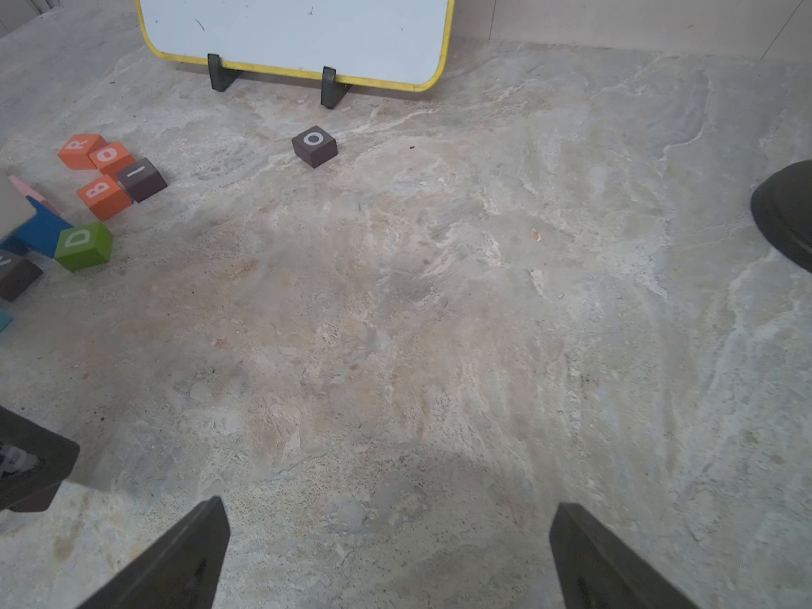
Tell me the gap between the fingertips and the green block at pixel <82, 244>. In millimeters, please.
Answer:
314
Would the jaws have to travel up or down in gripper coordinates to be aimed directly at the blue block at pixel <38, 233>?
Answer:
up
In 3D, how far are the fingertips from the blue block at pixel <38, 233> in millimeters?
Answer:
357
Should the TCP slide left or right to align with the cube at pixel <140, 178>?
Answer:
left
